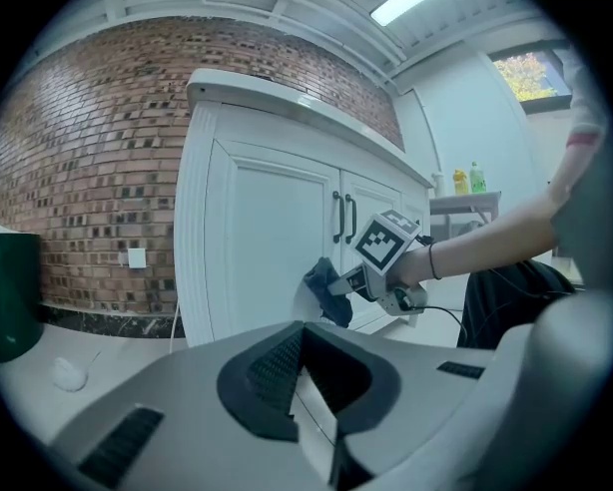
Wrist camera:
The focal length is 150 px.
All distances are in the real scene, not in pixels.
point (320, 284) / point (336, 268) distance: 0.09 metres
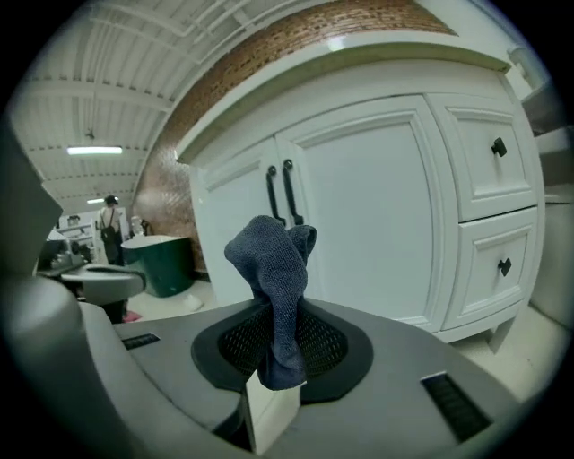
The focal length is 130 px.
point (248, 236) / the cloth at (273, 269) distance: 0.03 metres
